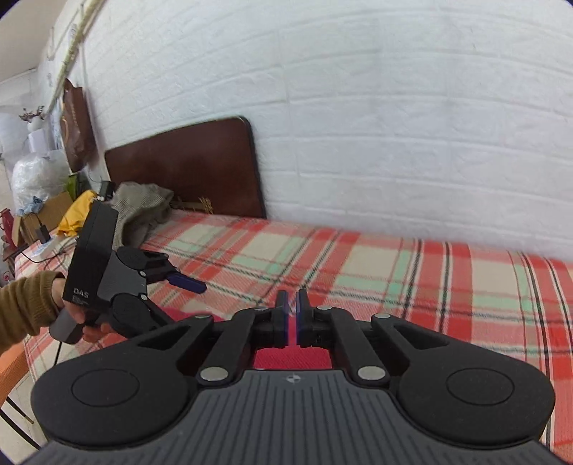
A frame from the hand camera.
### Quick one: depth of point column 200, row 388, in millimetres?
Its depth is about 51 millimetres.

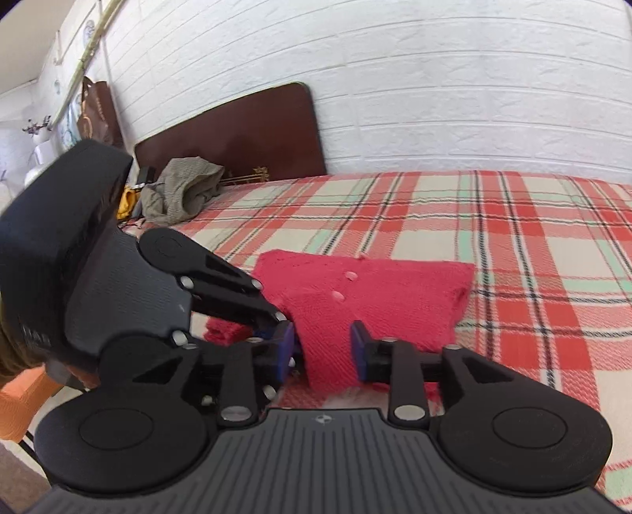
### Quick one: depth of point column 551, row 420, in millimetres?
Its depth is about 40 millimetres.

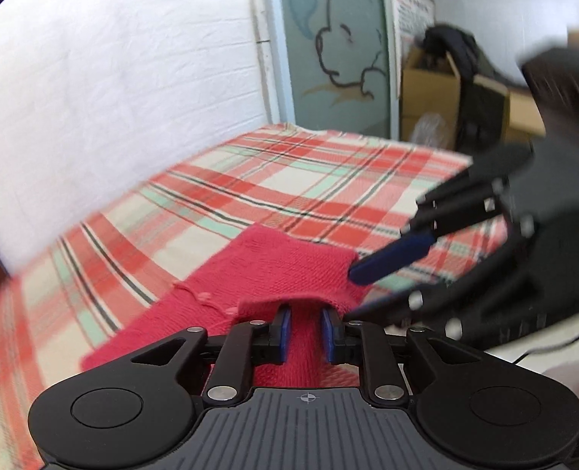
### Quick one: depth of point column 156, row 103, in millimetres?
Its depth is about 533 millimetres.

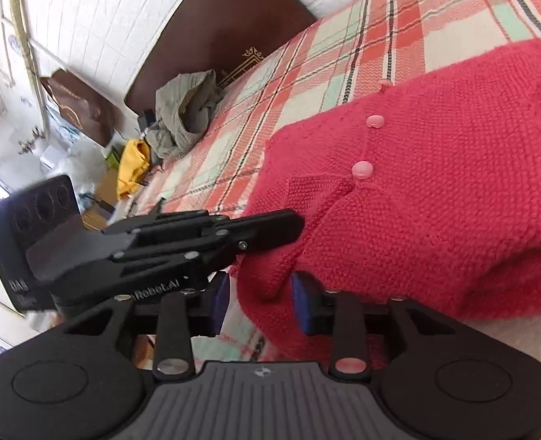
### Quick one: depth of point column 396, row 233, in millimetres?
Its depth is about 114 millimetres.

